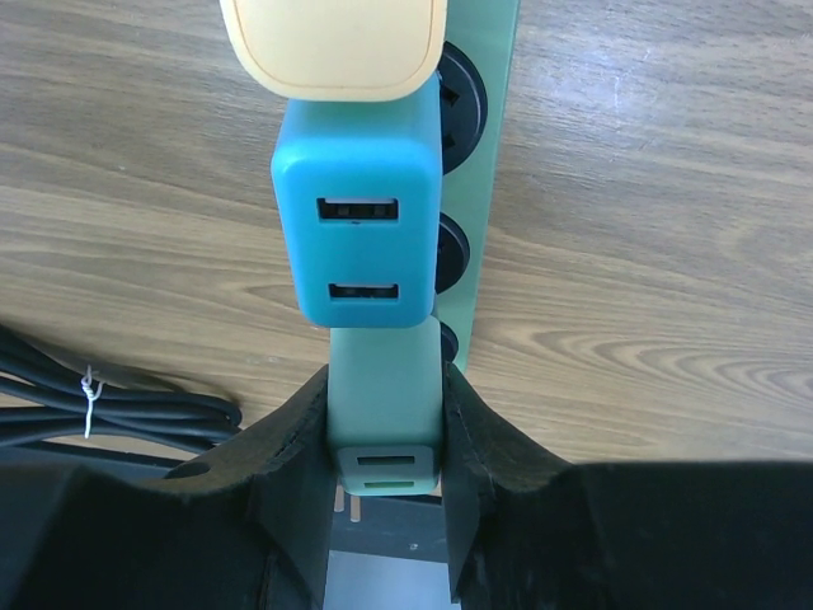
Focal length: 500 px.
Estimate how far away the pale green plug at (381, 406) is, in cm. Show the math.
Actual span ≈ 2.6 cm
Endpoints: (328, 406), (441, 406)
Apparent span = 441 - 328 = 113 px
Depth = focal length × actual span / apparent span = 500 × 2.6 / 113 = 11.5 cm
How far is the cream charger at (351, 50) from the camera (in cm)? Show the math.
Actual span ≈ 2.5 cm
Endpoints: (235, 50), (441, 50)
Apparent span = 441 - 235 = 206 px
Depth = focal length × actual span / apparent span = 500 × 2.5 / 206 = 6.1 cm
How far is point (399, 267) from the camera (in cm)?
8.6
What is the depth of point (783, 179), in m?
0.159
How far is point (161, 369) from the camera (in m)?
0.258
